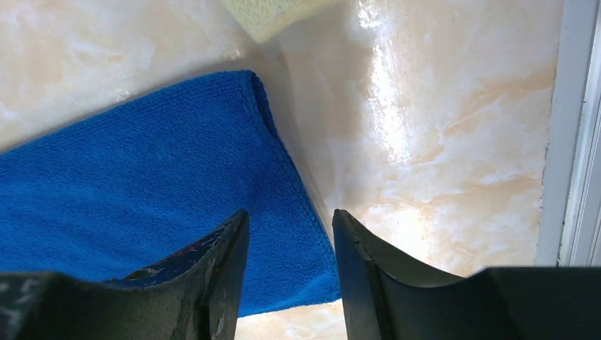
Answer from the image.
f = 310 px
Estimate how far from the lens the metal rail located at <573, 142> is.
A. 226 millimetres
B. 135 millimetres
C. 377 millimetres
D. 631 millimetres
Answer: B
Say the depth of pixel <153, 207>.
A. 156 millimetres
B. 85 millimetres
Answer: A
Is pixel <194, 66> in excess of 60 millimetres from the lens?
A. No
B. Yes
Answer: B
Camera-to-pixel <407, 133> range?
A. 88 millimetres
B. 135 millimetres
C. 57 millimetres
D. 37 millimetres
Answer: B
